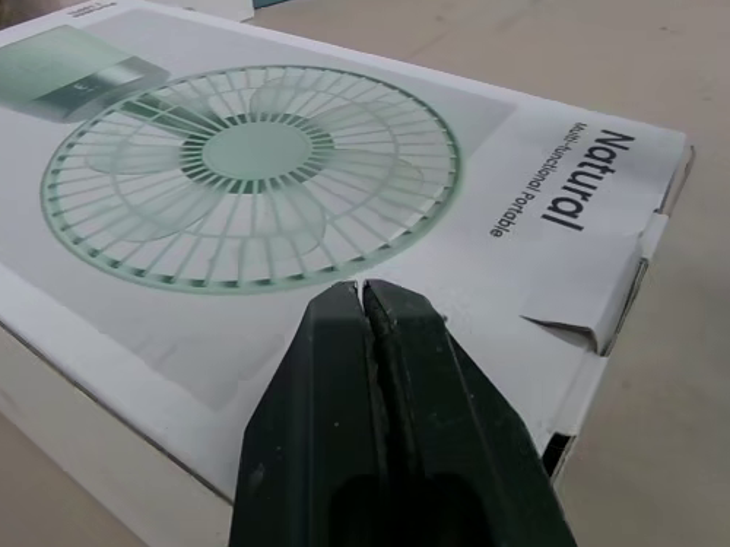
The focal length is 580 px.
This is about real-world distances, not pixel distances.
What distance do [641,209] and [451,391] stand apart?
90 mm

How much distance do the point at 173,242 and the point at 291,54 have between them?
101 mm

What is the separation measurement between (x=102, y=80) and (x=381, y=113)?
9.2 centimetres

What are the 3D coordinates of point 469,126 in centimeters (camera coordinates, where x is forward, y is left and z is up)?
(16.0, -2.8, 4.0)

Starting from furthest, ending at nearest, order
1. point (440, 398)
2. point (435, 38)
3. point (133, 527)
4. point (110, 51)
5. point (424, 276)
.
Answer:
point (435, 38), point (110, 51), point (133, 527), point (424, 276), point (440, 398)

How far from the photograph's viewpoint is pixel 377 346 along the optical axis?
0.274ft

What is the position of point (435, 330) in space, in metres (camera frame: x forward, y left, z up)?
(0.082, -0.010, -0.008)

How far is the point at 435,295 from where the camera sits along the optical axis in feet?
0.37

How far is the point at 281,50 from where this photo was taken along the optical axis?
19.6cm

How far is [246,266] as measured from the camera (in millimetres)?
115

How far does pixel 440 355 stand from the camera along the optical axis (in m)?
0.07

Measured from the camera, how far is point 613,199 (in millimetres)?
138

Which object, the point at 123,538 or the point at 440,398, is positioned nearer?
the point at 440,398

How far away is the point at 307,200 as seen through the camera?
0.432ft

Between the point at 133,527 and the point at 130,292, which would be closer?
the point at 130,292

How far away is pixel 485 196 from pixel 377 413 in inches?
3.21

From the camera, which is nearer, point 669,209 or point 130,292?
point 130,292

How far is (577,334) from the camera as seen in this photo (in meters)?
0.11

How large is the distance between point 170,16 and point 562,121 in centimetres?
15.9

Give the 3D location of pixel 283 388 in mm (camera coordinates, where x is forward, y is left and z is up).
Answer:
(73, 10, -15)

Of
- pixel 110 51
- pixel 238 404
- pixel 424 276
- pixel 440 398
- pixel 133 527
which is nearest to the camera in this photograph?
pixel 440 398

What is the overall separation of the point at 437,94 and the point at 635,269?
0.269 ft

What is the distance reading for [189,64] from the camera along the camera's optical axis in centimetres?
18.8
